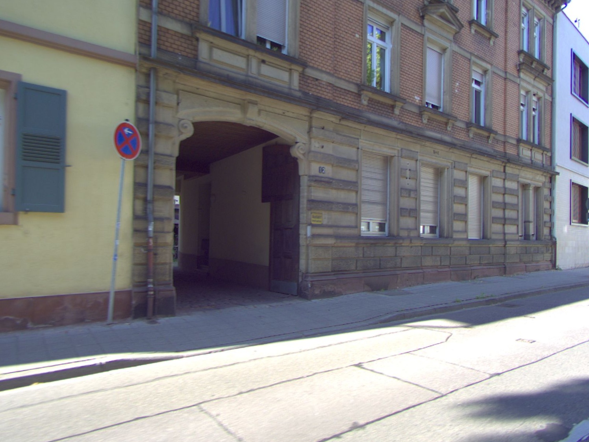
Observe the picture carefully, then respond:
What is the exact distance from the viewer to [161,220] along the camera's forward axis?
6.79 meters

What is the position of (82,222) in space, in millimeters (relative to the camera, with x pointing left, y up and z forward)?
(3418, -23, 6117)

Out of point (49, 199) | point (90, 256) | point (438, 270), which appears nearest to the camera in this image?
point (49, 199)

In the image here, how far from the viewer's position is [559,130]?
18.3 metres

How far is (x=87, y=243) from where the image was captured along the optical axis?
20.2ft

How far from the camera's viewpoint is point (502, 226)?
14923 mm

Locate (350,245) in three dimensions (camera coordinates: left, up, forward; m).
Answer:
(-1.41, -0.60, 9.78)

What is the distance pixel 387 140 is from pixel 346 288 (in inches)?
164

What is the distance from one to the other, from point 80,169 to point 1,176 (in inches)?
41.4

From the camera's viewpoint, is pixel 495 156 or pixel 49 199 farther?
pixel 495 156

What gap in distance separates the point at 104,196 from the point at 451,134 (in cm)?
1072

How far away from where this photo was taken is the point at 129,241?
6.53m

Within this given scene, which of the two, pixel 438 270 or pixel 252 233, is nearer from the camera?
pixel 252 233

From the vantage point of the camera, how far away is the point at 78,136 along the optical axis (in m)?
6.08

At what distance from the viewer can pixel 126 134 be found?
20.6 feet

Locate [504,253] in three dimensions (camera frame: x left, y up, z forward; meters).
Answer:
(-7.90, -1.20, 14.91)

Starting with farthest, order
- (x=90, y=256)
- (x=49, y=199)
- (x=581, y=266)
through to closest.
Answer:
(x=581, y=266) → (x=90, y=256) → (x=49, y=199)

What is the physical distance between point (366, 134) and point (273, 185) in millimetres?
2798

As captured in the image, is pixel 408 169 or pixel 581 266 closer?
pixel 408 169

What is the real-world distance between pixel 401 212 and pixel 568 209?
534 inches

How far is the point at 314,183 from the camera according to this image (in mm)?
9091

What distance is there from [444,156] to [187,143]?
8022mm

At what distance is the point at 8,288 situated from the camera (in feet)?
18.2
